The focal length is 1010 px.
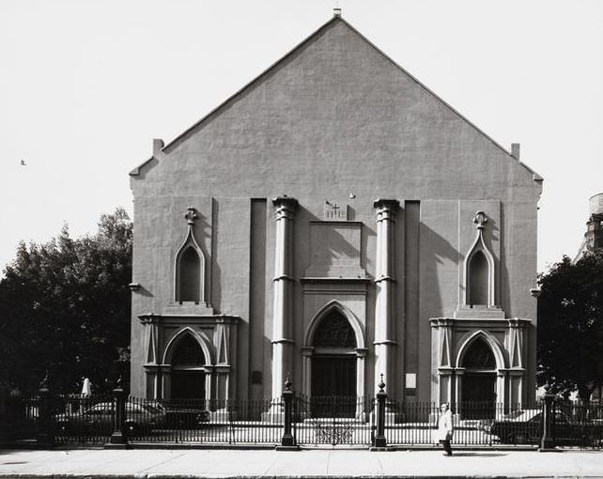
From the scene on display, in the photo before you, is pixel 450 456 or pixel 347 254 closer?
pixel 450 456

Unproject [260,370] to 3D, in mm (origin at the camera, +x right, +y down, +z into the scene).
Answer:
(-1709, 5480, 42156)

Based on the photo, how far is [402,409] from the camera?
4094 centimetres

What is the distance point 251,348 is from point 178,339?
10.0 ft

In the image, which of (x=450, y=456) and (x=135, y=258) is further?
(x=135, y=258)

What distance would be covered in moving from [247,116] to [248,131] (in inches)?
25.9

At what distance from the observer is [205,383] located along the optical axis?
41.8 meters

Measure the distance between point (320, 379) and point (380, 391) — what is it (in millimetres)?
10385

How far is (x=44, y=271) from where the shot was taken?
186 ft

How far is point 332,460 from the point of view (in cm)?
2730

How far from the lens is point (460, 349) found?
136ft

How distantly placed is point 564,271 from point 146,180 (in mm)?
25658

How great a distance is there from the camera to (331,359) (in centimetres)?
4231

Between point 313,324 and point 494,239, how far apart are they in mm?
8431

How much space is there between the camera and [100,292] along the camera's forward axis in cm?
5575

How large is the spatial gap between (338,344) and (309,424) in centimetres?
577

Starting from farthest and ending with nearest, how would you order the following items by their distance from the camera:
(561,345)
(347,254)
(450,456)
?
1. (561,345)
2. (347,254)
3. (450,456)

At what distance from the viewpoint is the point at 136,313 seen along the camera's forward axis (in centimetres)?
4247

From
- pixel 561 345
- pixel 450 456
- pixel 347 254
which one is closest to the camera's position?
pixel 450 456

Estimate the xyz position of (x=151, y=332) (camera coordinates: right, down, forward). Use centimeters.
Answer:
(-621, 384, 4181)

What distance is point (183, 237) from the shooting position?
42812mm

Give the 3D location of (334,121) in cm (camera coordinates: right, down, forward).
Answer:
(143, -505, 4322)

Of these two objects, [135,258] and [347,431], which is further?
[135,258]
